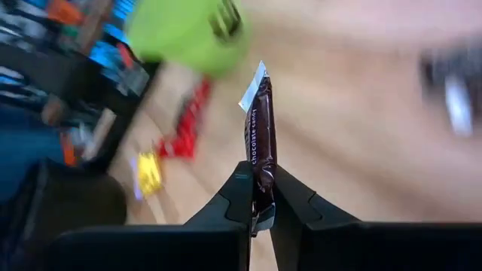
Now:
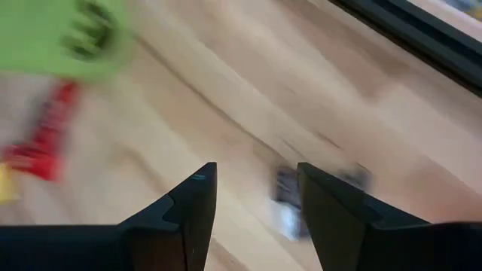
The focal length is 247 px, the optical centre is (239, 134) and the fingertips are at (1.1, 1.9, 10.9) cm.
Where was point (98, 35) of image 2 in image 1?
[230, 24]
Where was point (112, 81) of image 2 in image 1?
[237, 67]
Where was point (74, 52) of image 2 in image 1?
[215, 36]
